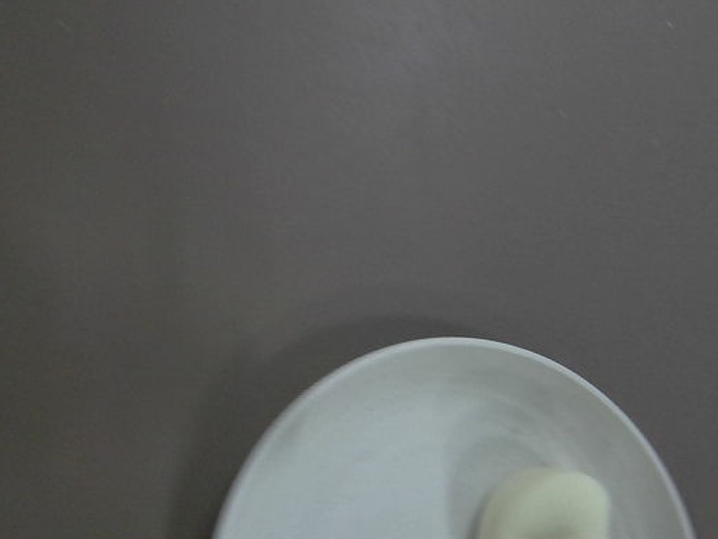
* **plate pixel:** (x=326, y=425)
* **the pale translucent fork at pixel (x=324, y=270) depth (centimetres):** Not found.
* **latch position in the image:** Can't see any latch.
